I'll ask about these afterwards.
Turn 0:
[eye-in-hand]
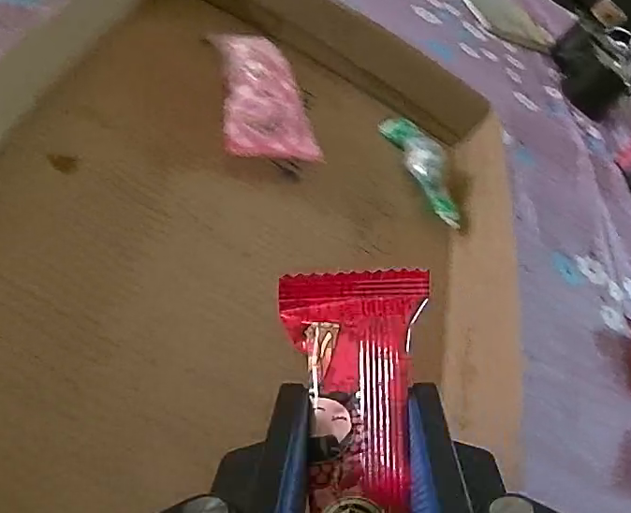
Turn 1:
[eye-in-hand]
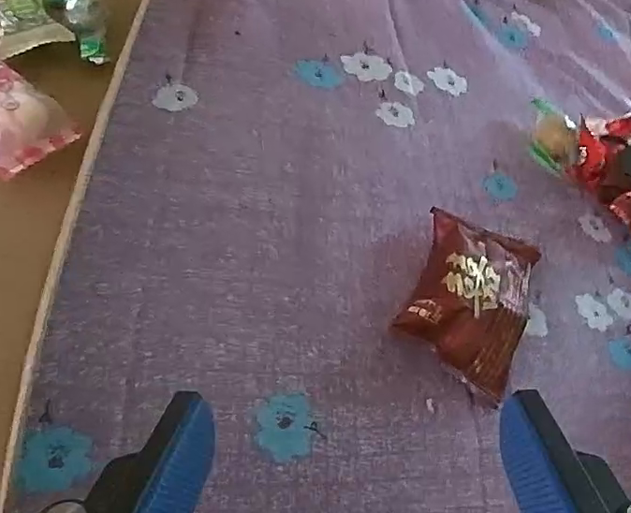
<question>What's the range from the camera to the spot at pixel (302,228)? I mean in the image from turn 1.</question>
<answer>22.1 cm</answer>
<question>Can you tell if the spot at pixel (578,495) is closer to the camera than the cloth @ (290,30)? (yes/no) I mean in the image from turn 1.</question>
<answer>yes</answer>
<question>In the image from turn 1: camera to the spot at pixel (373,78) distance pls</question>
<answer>28.6 cm</answer>
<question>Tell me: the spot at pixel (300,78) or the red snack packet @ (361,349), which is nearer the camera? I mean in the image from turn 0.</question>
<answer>the red snack packet @ (361,349)</answer>
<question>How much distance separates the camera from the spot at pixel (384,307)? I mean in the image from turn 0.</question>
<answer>13.1 cm</answer>
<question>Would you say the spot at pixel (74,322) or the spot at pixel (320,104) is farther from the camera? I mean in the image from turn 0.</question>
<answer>the spot at pixel (320,104)</answer>
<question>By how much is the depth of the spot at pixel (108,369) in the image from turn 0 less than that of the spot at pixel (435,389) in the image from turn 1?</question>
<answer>3.6 cm</answer>
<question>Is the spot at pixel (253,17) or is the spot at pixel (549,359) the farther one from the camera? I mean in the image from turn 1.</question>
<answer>the spot at pixel (253,17)</answer>
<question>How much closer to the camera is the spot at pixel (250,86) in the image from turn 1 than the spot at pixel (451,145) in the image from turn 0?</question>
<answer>7.7 cm</answer>
